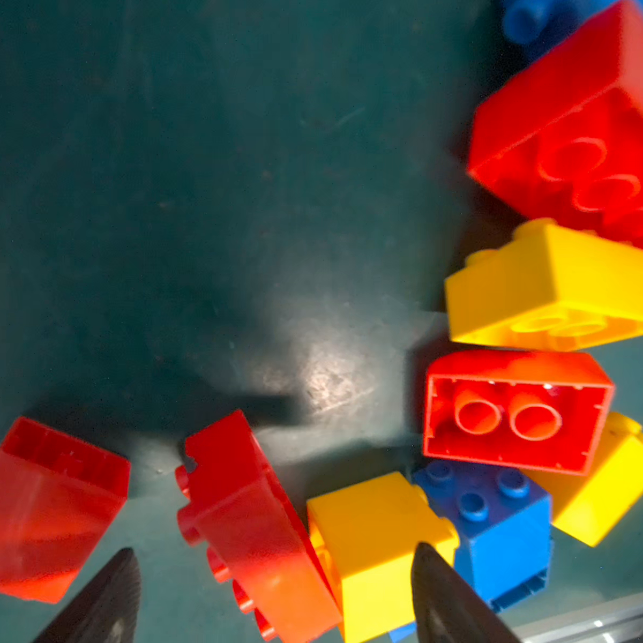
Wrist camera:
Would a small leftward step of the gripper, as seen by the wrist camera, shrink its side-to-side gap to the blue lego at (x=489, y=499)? no
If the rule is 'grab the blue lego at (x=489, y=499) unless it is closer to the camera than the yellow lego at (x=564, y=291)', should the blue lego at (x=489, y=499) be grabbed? yes
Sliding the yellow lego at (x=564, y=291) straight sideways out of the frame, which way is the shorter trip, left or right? right
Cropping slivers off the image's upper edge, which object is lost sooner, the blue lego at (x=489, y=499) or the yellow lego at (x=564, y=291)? the yellow lego
